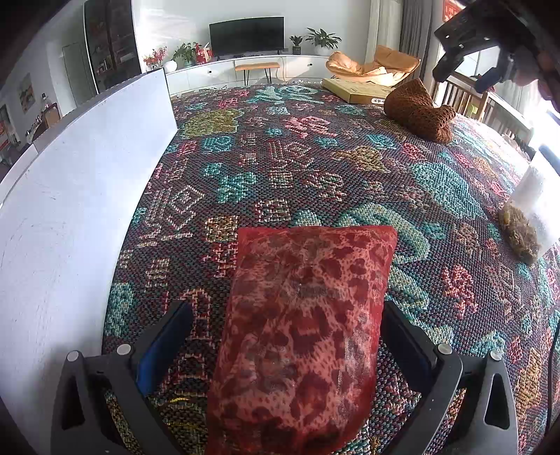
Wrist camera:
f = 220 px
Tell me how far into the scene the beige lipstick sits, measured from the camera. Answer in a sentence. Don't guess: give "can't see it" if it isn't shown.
can't see it

whats closer to the camera the spot at pixel 208,233 or the spot at pixel 313,137
Tell me briefly.
the spot at pixel 208,233

What's the camera depth reading for the red leopard-print soft bag? Answer in a sentence. Don't guess: give "can't see it" if it isn't shown.
Its depth is about 59 mm.

Give me the direct distance from the spot at pixel 329,334 to the spot at pixel 399,401. Tell me briefly.
Somewhere around 77 mm.

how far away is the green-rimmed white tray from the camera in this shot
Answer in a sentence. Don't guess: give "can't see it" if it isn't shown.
can't see it

